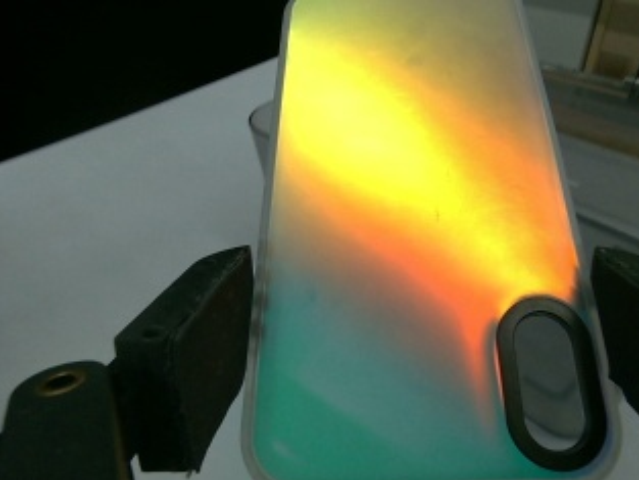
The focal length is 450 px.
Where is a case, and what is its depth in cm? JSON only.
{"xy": [427, 385], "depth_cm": 8.7}
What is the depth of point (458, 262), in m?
0.095
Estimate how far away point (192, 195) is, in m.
0.360
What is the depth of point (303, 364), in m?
0.088
